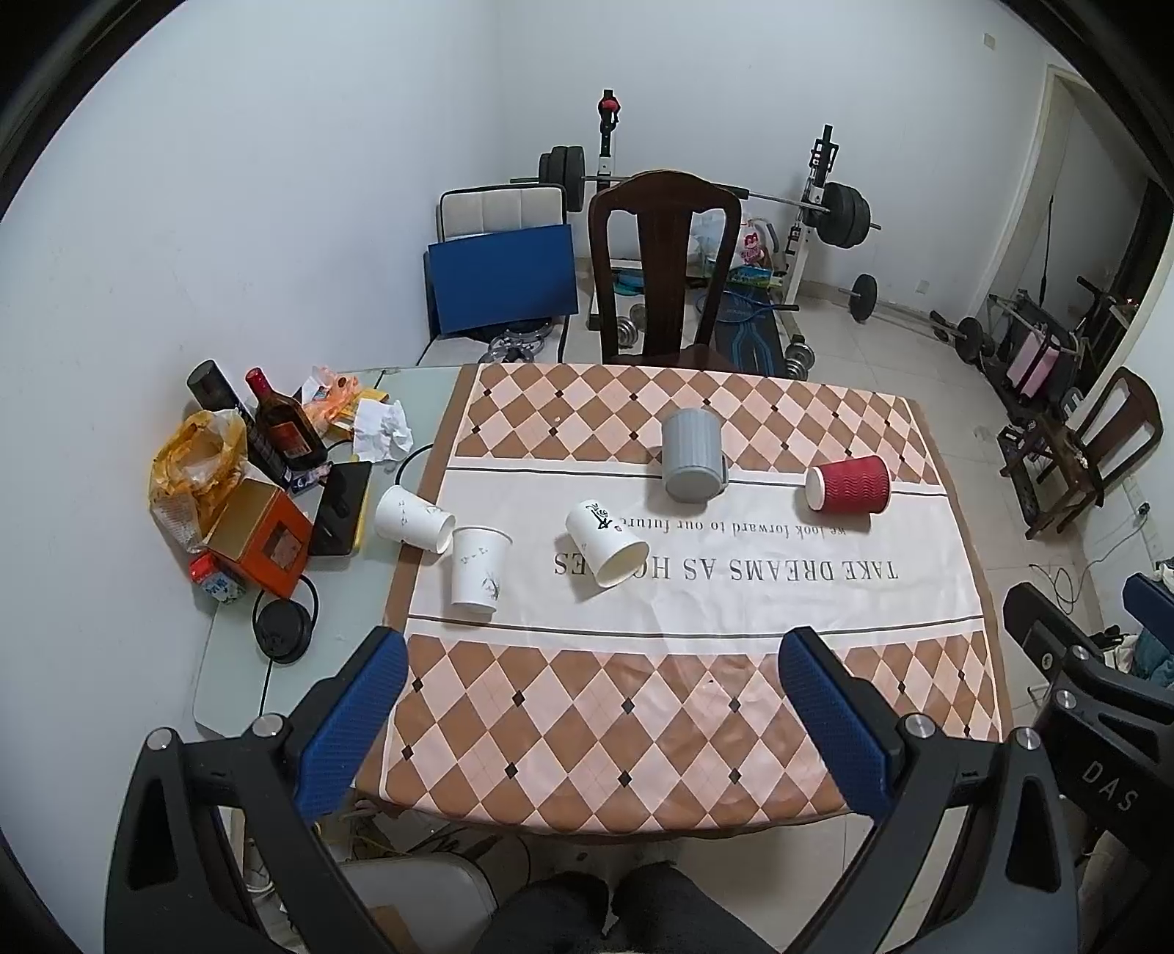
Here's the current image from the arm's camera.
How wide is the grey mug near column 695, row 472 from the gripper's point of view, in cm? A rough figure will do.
8 centimetres wide.
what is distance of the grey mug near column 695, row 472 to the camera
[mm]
Roughly 544 millimetres.
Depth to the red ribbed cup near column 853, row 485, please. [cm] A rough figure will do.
The red ribbed cup near column 853, row 485 sits about 54 centimetres away.
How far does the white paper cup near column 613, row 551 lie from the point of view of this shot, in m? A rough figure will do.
It's roughly 0.48 metres from the lens.
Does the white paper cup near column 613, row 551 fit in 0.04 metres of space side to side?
No
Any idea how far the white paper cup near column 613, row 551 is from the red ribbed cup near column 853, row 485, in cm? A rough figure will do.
Straight line: 34 centimetres.
